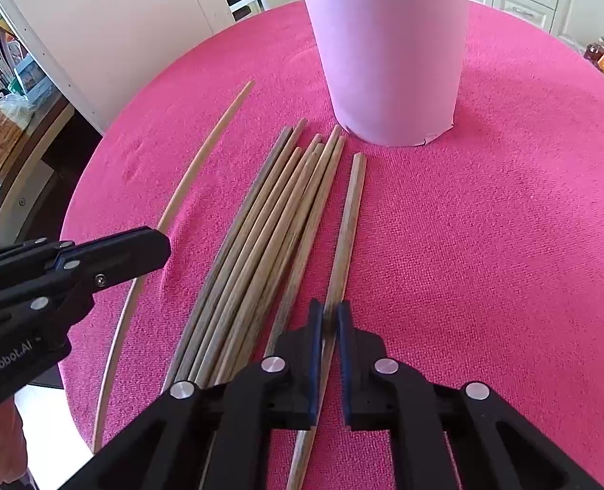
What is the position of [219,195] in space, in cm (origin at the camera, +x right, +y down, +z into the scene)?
(-5.1, -3.0, 17.5)

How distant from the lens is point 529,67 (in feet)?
0.501

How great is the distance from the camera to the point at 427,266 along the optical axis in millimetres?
125

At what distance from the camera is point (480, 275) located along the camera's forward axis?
0.116m

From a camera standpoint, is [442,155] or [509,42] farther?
[509,42]

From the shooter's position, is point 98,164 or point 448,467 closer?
point 448,467

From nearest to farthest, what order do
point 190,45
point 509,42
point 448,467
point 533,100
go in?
point 448,467
point 533,100
point 509,42
point 190,45

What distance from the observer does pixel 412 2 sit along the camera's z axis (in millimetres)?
75

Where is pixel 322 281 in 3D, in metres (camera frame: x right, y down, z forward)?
(0.010, 0.017, 0.136)

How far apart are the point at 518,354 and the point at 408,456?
0.293 feet

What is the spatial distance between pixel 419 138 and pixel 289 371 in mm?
136

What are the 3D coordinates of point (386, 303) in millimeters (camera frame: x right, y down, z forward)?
(37, 26, 124)

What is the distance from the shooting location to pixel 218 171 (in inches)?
7.17

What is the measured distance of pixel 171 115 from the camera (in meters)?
0.231

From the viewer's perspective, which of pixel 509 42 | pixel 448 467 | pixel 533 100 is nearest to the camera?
pixel 448 467

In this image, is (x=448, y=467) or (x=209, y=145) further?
(x=209, y=145)

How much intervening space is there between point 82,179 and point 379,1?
0.309 metres

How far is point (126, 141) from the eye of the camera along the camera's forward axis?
23.7cm

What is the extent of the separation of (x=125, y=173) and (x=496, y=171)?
27.2 centimetres

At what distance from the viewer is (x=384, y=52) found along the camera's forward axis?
0.101 meters

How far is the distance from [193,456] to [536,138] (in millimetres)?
224

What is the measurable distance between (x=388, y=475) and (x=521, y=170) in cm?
17.1

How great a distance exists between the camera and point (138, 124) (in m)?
0.243
